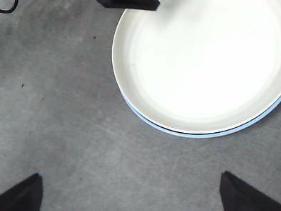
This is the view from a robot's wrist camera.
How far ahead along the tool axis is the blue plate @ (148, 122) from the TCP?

Around 22.2 cm

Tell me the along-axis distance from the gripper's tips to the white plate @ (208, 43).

Around 27.6 cm

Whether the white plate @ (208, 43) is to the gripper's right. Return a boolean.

True

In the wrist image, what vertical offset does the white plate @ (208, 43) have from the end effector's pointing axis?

0.4 cm up

